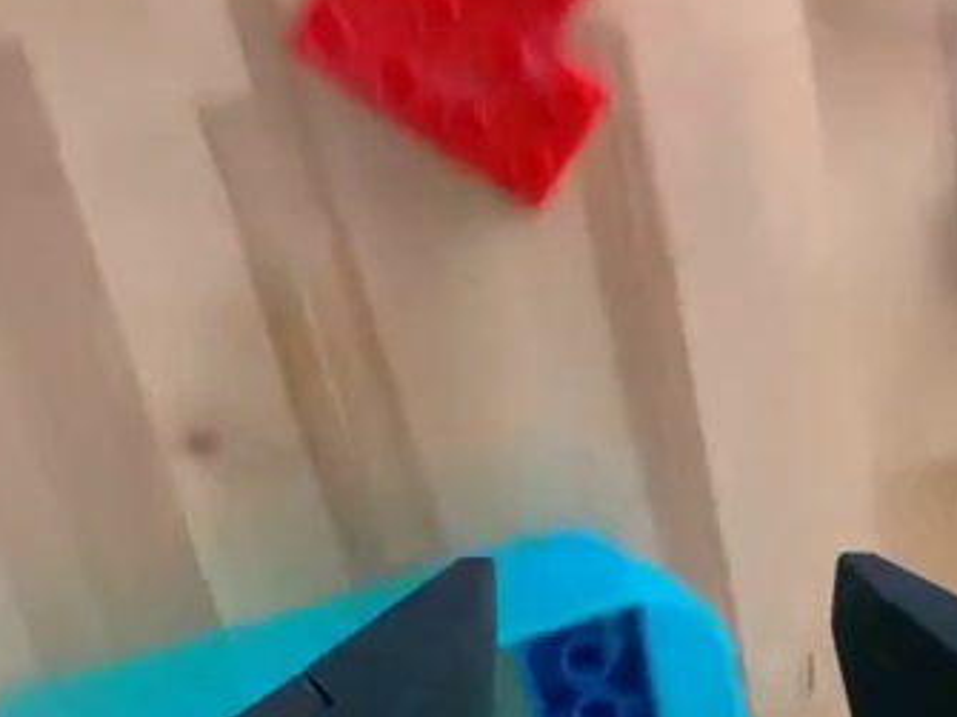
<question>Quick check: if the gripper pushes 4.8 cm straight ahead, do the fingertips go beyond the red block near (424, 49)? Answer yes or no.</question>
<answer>no</answer>
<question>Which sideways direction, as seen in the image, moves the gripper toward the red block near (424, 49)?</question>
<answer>left</answer>
